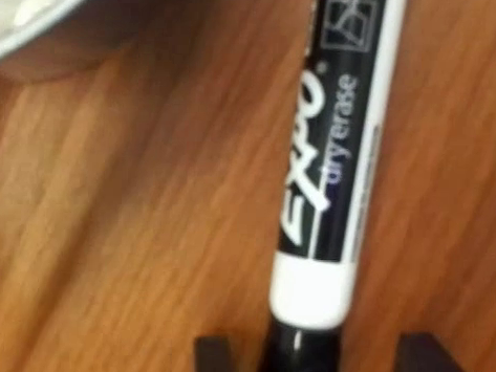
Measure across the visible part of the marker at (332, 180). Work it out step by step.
Actual span ≈ 1.7 cm
Opposite edges: (286, 172), (372, 187)
Span in the image = √((372 − 286)² + (187 − 172)²) = 87 px
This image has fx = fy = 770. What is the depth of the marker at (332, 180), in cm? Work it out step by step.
Distance = focal length × actual span ÷ span in the image = 770 × 1.7 ÷ 87 = 15.0 cm
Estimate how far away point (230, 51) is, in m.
0.158
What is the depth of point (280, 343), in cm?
16.2
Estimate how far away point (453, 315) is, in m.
0.165
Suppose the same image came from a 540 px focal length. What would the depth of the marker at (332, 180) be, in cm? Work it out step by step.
Distance = focal length × actual span ÷ span in the image = 540 × 1.7 ÷ 87 = 10.6 cm
